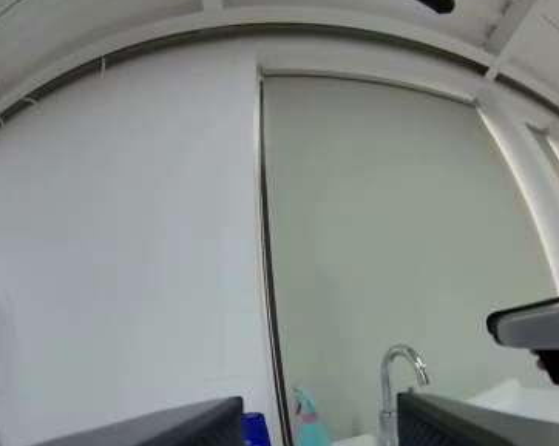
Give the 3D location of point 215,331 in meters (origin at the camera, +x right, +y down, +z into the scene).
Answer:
(-0.157, 0.244, 0.502)

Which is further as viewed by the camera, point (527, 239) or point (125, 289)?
point (527, 239)

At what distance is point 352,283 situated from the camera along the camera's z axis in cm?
72.7

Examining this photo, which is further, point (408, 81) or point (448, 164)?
point (408, 81)

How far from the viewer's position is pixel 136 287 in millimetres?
566

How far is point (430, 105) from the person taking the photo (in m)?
1.31

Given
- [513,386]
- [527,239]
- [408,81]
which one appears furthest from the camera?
[408,81]

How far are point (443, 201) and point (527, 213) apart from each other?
0.63 metres

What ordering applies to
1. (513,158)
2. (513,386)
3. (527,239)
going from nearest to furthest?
(513,386), (527,239), (513,158)

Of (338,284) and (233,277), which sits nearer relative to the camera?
(233,277)

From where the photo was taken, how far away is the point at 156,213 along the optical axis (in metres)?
0.68

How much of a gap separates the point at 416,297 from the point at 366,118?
94.9 cm

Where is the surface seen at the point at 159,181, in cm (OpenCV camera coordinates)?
(-38.1, -14.4, 74.6)

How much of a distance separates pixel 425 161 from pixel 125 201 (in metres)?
1.25

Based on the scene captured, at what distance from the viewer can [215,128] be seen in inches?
34.00

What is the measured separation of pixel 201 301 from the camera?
1.771 feet

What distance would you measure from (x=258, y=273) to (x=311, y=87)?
120.8 centimetres

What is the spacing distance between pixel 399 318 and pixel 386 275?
0.16 m

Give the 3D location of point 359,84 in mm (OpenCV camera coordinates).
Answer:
(455, -887, 1369)

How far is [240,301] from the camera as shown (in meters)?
0.54

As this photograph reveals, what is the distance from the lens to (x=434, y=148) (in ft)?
3.55

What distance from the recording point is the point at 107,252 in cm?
62.7

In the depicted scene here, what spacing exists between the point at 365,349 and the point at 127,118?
1.31m
